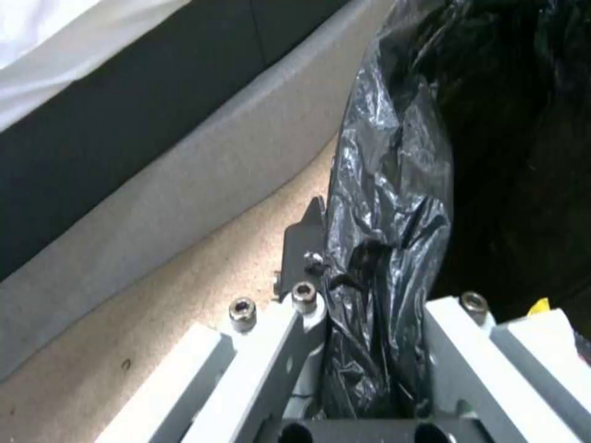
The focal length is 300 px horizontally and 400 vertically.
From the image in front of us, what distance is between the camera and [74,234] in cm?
47.5

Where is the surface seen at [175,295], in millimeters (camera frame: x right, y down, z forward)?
(-214, 96, 544)

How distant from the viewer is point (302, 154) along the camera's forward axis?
25.24 inches

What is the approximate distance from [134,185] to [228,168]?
6.28 inches

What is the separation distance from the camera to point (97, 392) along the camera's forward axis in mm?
472

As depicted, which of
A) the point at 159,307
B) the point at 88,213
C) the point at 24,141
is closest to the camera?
the point at 24,141

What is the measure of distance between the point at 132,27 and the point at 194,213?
0.257 metres

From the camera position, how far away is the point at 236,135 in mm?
538

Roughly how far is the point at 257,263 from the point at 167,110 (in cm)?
23.9

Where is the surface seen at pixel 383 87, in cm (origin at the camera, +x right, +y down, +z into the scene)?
(3.6, -4.2, 12.0)

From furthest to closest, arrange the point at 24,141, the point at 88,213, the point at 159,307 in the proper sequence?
1. the point at 159,307
2. the point at 88,213
3. the point at 24,141

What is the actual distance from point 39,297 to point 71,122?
262mm

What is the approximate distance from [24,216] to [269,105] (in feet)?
1.244

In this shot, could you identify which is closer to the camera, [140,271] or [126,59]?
[126,59]

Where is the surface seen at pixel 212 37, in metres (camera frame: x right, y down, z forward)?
(-0.125, -0.217, 0.458)

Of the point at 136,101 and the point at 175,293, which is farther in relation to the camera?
the point at 175,293

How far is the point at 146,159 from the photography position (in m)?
0.468

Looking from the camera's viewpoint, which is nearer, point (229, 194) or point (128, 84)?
point (128, 84)

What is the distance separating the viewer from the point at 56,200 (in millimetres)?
401

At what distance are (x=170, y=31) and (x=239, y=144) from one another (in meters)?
0.178

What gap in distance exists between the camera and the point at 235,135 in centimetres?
53.7

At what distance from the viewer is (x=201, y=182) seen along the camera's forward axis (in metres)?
0.542

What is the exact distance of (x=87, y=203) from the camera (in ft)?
1.414
